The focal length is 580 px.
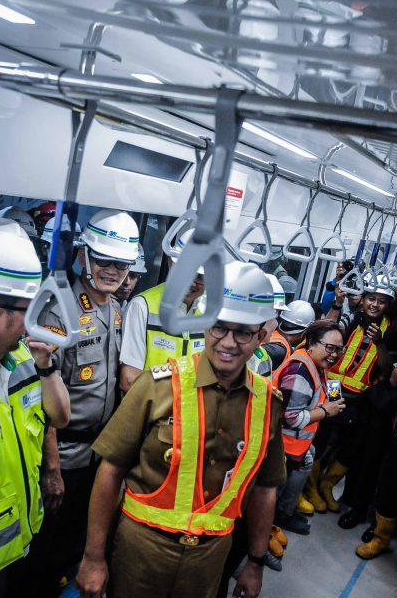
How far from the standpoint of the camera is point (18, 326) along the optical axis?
2.20 m

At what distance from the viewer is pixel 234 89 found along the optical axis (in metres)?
1.07

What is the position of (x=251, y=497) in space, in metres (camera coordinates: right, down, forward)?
(0.25, 0.92, 2.69)

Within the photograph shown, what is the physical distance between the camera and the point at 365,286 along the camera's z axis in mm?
5348

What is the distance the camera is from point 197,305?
359 centimetres

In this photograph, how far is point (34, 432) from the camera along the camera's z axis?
93.8 inches

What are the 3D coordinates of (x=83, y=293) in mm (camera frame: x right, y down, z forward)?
(-657, -30, 3361)

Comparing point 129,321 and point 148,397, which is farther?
point 129,321

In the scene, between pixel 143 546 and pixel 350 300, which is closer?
pixel 143 546

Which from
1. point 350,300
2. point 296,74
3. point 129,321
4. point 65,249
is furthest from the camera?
point 350,300

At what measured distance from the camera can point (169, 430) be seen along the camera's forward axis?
2304 mm

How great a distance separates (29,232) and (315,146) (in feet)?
6.23

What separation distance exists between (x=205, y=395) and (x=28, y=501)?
2.75 ft

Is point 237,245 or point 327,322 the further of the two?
point 327,322

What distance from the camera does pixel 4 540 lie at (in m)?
2.23

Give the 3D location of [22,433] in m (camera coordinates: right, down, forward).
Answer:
(-0.69, 0.53, 2.30)

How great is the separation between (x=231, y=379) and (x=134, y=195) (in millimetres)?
1934

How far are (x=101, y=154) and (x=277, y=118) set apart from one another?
2.65 metres

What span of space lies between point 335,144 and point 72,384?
1880mm

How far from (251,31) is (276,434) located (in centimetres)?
182

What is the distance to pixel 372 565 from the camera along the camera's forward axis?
469cm

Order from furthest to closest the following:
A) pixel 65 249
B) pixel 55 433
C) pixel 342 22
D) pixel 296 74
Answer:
1. pixel 55 433
2. pixel 296 74
3. pixel 65 249
4. pixel 342 22

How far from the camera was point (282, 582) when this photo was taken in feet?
13.8
